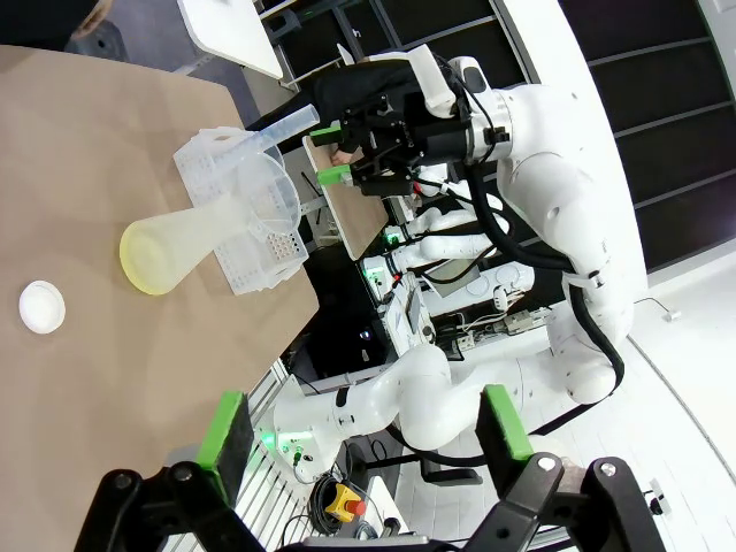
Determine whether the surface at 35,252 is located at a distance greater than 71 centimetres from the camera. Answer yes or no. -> no
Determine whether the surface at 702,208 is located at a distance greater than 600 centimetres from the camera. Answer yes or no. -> no
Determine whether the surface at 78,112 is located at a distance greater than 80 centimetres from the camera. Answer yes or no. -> no
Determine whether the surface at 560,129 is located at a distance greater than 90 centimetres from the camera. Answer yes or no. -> no
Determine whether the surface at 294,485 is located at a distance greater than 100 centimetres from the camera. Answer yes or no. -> no
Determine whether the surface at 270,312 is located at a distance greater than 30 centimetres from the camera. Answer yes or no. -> yes
